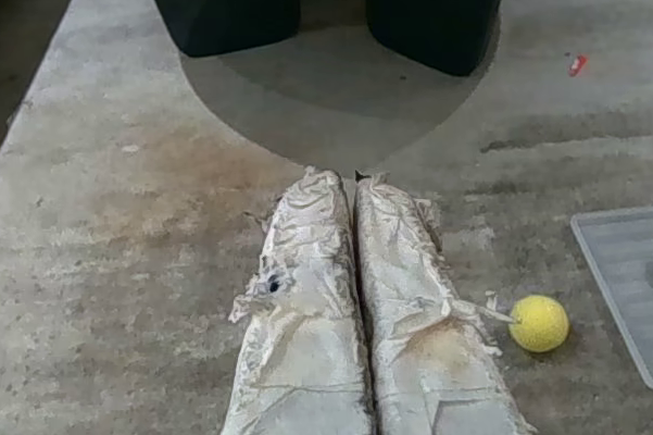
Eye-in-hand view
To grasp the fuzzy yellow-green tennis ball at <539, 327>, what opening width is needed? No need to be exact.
Approx. 64 millimeters.
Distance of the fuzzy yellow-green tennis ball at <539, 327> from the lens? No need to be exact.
Approx. 795 millimeters.
